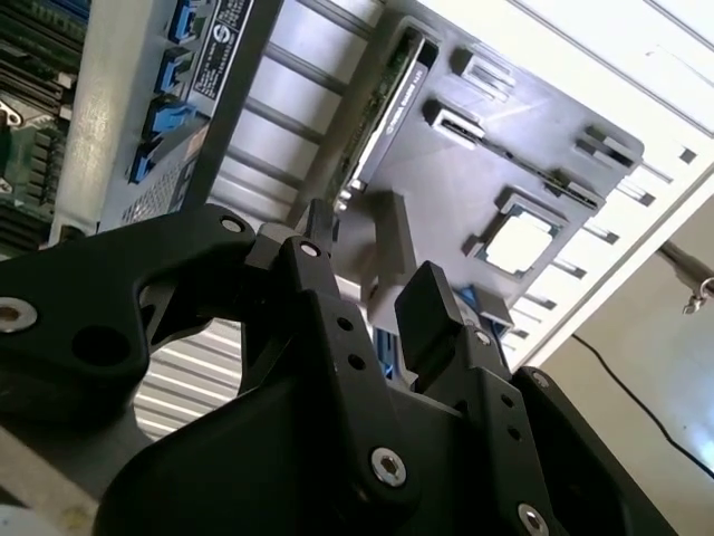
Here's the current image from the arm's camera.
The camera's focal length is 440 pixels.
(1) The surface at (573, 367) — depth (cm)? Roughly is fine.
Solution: Its depth is about 164 centimeters.
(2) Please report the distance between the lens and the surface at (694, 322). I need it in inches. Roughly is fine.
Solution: Roughly 61 inches.
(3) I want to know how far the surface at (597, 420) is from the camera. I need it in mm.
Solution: 1797 millimeters or so.
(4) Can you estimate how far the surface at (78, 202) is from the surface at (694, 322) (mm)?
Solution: Best guess: 1925 millimeters.
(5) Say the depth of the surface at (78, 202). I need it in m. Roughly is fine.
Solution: 0.17 meters.
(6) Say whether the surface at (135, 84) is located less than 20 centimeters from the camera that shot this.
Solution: Yes
